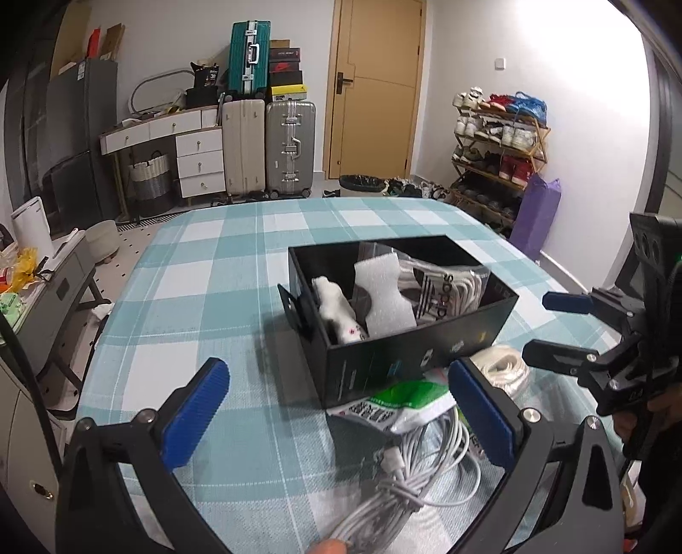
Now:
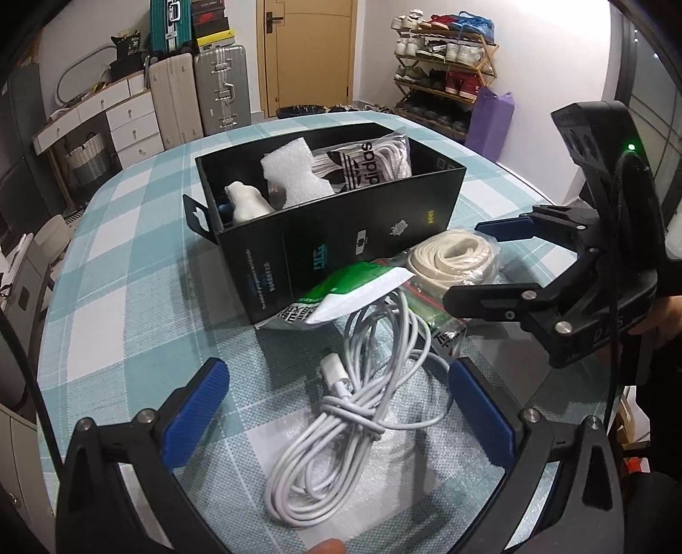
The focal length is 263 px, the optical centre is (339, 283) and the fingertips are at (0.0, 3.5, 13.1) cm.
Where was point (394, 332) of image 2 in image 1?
[443, 435]
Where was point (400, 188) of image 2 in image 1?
[466, 319]
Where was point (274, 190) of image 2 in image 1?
[360, 297]
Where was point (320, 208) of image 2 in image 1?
[405, 336]
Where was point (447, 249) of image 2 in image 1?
[491, 365]
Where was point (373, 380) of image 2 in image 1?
[421, 469]
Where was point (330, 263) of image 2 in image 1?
[399, 371]
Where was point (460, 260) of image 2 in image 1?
[500, 376]
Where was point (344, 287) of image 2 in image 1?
[416, 403]
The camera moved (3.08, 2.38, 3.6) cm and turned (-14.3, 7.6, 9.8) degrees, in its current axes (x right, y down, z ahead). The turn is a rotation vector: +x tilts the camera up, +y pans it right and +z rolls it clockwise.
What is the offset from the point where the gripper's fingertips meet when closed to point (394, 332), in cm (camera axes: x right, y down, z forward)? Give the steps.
Same point in image 1: (443, 435)
Lens distortion: too large to triangulate
Depth by eye ≈ 12.3 cm
Right of the camera = (x - centre x) · depth / focal length = (394 - 339) · 12.3 / 263 = 2.6 cm
Down from the camera = (y - centre y) · depth / focal length = (332 - 283) · 12.3 / 263 = 2.3 cm
From the fingertips = (right, down, depth) - fingertips = (2.6, 2.3, 12.3) - (0.0, 3.5, 13.1) = (2.6, -1.2, -0.8) cm
Would the fingertips close on that exact spot? maybe
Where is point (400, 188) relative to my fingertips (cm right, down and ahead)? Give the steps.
Same point in image 1: (466, 319)
Lens distortion: too large to triangulate
Depth by eye ≈ 14.4 cm
Right of the camera ≈ 3.6 cm
Down from the camera ≈ -5.6 cm
From the fingertips = (right, down, depth) - fingertips = (3.6, -5.6, 14.4) - (0.0, 3.5, 13.1) = (3.6, -9.1, 1.3) cm
Would the fingertips close on that exact spot? no
